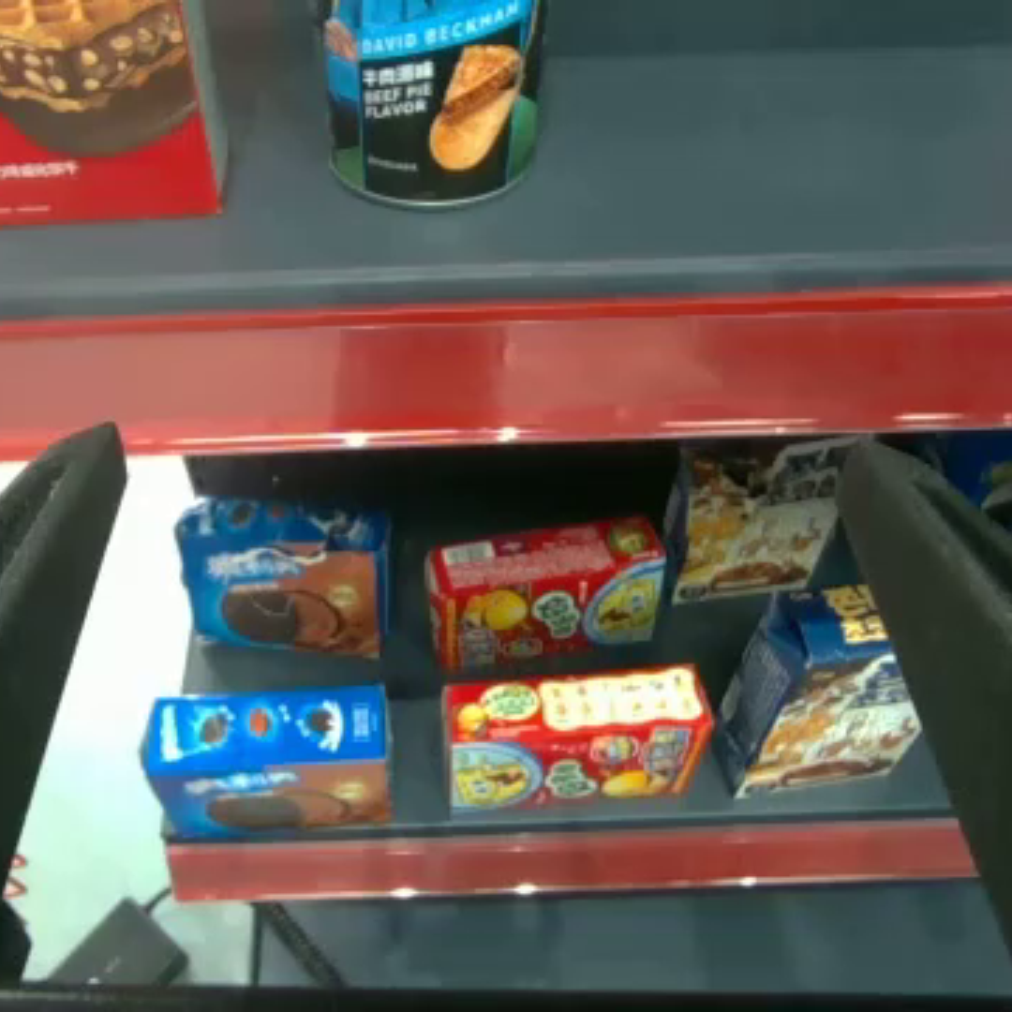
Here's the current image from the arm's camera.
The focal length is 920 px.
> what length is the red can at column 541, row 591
15.3 cm
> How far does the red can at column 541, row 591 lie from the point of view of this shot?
58.3 cm
